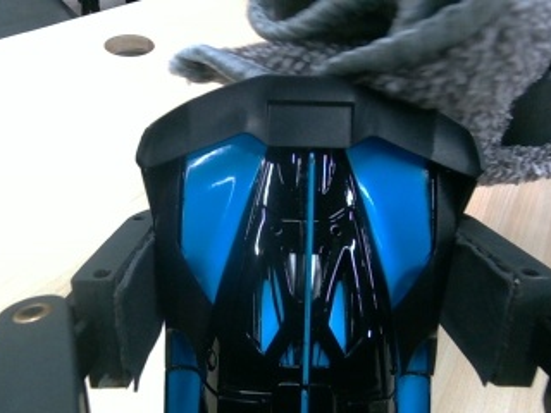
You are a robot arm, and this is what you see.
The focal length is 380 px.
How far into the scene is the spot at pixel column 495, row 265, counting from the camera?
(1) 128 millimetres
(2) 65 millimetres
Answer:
(2) 65 millimetres
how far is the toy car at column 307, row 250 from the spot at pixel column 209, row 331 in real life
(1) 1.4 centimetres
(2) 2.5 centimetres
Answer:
(2) 2.5 centimetres
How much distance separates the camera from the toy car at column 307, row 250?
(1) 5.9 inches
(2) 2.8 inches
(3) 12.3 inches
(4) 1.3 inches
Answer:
(2) 2.8 inches
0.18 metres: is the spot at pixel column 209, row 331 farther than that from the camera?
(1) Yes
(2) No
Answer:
(2) No
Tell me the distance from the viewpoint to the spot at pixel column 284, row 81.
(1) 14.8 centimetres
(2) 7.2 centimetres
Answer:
(2) 7.2 centimetres
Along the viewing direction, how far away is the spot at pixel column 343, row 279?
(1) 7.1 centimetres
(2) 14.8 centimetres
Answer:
(1) 7.1 centimetres
